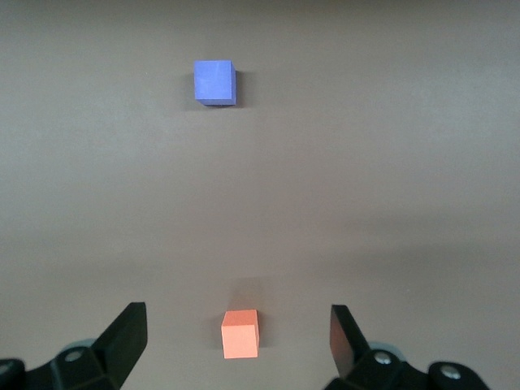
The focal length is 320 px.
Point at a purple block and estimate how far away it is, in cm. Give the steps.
Position in the image: (216, 82)
Opposite edges: (215, 60), (215, 106)
Size in the image = 106 − 60 = 46 px
True size ≈ 7.2 cm
Distance from the camera = focal length × true size ÷ size in the image = 320 × 7.2 ÷ 46 = 50.1 cm
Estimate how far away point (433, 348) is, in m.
0.616
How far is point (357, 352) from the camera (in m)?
0.115
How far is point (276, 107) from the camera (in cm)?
56.2
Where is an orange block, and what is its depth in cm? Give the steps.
Position in the image: (241, 333)
Opposite edges: (221, 335), (258, 333)
Size in the image = √((258 − 221)² + (335 − 333)²) = 37 px
True size ≈ 6.7 cm
Distance from the camera = focal length × true size ÷ size in the image = 320 × 6.7 ÷ 37 = 57.9 cm
